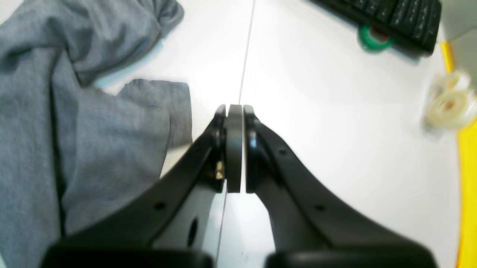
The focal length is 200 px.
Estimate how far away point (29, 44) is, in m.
0.196
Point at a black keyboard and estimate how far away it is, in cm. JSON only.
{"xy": [406, 19], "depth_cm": 28.6}
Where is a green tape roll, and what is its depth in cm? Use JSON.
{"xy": [375, 45], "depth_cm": 28.9}
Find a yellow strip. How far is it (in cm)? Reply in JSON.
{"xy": [467, 134], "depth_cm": 29.5}
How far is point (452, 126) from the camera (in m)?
0.262
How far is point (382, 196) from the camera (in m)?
0.262
